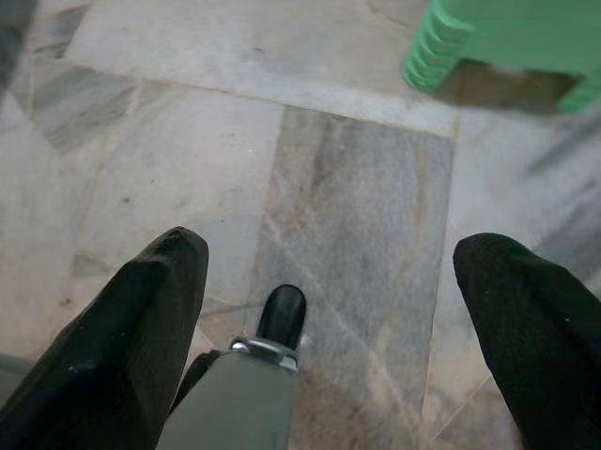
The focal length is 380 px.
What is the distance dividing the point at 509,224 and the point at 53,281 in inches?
32.28

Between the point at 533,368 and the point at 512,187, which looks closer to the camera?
the point at 533,368

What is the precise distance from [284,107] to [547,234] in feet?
1.733

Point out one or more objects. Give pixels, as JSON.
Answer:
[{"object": "green stool", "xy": [506, 42]}]

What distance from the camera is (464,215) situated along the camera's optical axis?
681mm

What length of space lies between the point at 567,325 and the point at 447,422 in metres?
0.704

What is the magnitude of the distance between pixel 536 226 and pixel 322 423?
510 mm

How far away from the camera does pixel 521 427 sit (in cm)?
7.4

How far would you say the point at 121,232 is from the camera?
2.263 ft

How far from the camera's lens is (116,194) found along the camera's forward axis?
700mm

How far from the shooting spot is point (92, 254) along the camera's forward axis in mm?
686

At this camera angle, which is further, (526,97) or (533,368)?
(526,97)

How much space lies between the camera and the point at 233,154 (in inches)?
27.76

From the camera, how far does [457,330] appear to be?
65.9 cm

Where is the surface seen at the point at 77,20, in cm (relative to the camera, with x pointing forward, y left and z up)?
(75.4, 44.1, 40.2)

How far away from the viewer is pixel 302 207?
68.8 cm

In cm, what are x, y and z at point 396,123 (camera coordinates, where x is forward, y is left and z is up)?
(70.6, -17.8, 18.4)
